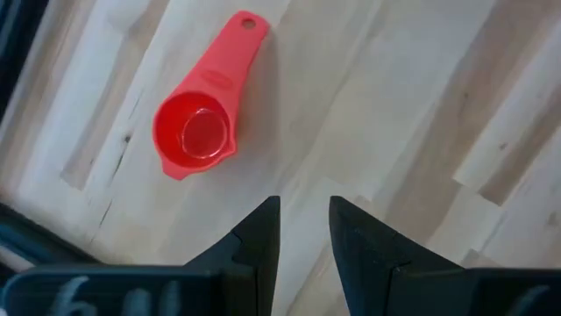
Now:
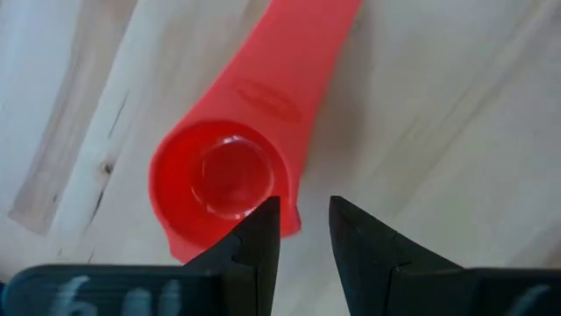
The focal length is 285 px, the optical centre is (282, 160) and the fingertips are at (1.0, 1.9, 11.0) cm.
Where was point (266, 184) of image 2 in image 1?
[222, 139]
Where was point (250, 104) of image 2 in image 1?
[209, 84]
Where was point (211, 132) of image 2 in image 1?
[190, 105]
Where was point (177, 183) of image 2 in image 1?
[169, 135]
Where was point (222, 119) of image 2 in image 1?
[196, 91]
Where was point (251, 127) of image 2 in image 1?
[211, 96]
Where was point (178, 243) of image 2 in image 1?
[169, 165]
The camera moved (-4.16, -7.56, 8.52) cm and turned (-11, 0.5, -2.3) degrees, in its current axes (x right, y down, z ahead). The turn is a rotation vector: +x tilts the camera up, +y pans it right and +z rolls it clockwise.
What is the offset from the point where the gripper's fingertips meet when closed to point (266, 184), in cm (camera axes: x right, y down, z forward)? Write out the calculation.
Same point in image 1: (222, 139)
Lens distortion: small
Corrected for the turn = (222, 139) rotated by (11, -0.5, 2.3) degrees = (219, 80)
Disparity in y = 80 - 184 = -104 px
Pixels from centre = 80 - 160 = -80 px
Depth = (focal length * move down - pixels from centre * move ahead) / disparity = (285 * (-7.56) - (-80) * 8.52) / (-104) = (-2154.6 - (-681.6)) / (-104) = -1473 / (-104) = 14.2 cm
Right of the camera = (x - centre x) * depth / focal length = (266 - 282) * 14.2 / 285 = -0.8 cm
Down from the camera = (y - centre y) * depth / focal length = (184 - 160) * 14.2 / 285 = 1.2 cm
Offset = (right, down, depth) - fingertips = (-0.8, 1.2, 14.2) - (1.0, 1.9, 11.0) = (-1.8, -0.7, 3.2) cm
Between the fingers? no
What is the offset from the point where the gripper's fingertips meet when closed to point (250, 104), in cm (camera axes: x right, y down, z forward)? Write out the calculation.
Same point in image 1: (209, 84)
Lens distortion: small
Corrected for the turn = (209, 84) rotated by (11, -0.5, 2.3) degrees = (205, 18)
Disparity in y = 18 - 104 = -86 px
Pixels from centre = 18 - 160 = -142 px
Depth = (focal length * move down - pixels from centre * move ahead) / disparity = (285 * (-7.56) - (-142) * 8.52) / (-86) = (-2154.6 - (-1209.84)) / (-86) = -944.76 / (-86) = 11.0 cm
Right of the camera = (x - centre x) * depth / focal length = (250 - 282) * 11.0 / 285 = -1.2 cm
Down from the camera = (y - centre y) * depth / focal length = (104 - 160) * 11.0 / 285 = -2.2 cm
Offset = (right, down, depth) - fingertips = (-1.2, -2.2, 11.0) - (1.0, 1.9, 11.0) = (-2.2, -4.1, 0.0) cm
Between the fingers? no
